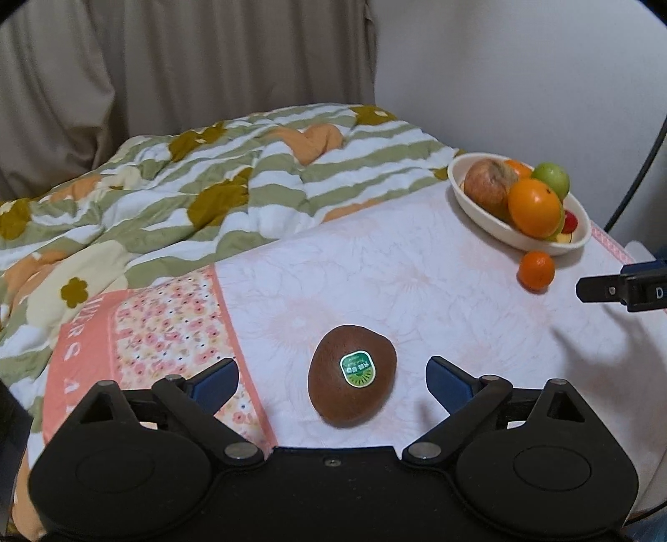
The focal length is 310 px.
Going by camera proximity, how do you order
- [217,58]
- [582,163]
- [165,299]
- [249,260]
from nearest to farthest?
1. [165,299]
2. [249,260]
3. [582,163]
4. [217,58]

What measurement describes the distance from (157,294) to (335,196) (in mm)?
498

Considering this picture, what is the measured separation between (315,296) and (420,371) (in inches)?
4.06

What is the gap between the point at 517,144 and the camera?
0.758 m

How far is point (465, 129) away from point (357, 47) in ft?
2.069

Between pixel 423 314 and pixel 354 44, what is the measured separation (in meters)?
1.366

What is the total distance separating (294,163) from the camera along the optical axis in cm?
72.3

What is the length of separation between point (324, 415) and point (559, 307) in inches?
9.56

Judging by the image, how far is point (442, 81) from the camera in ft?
2.861

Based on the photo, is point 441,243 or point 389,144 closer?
point 441,243

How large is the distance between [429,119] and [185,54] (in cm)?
99.5

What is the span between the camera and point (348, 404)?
168mm

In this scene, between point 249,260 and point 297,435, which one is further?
point 249,260

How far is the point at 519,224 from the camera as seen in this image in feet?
0.814

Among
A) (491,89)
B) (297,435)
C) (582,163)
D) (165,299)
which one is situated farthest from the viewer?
(491,89)

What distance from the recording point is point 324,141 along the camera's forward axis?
2.717ft

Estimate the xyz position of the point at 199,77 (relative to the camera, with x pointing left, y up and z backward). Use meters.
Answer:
(0.541, 0.860, -0.950)

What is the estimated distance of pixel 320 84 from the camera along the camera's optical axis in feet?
4.033

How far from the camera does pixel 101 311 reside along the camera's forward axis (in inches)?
9.67

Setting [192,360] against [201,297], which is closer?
[192,360]

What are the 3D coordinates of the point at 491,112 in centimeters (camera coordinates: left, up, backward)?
(-50.4, 56.9, -77.8)

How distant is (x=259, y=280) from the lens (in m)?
0.267

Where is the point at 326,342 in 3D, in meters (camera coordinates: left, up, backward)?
(0.004, -0.032, -0.189)
